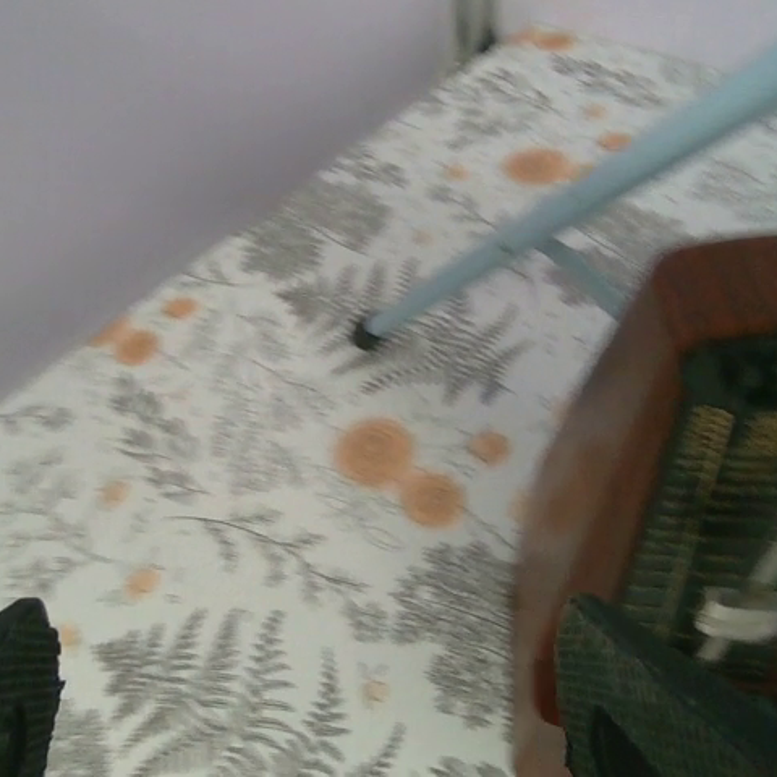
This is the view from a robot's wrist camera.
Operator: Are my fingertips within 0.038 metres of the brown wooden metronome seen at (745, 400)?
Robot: Nope.
